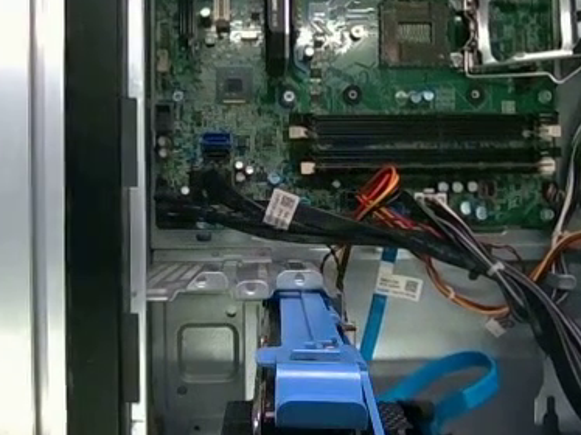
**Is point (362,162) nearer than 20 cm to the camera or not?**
No.

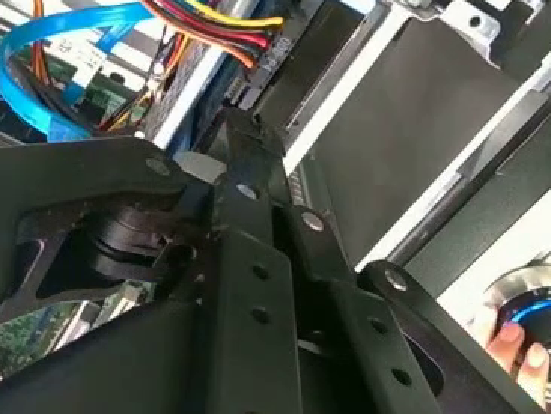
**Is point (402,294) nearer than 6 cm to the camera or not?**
No.

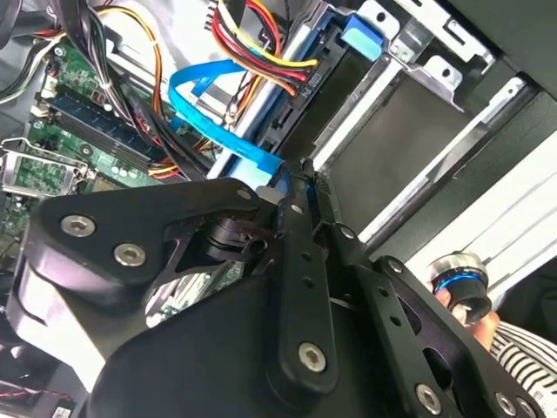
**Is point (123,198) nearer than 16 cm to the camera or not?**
Yes.

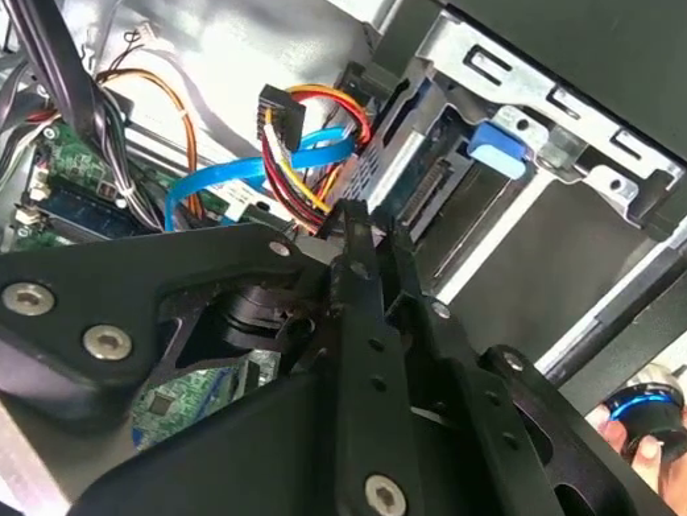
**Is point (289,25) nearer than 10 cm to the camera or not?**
No.

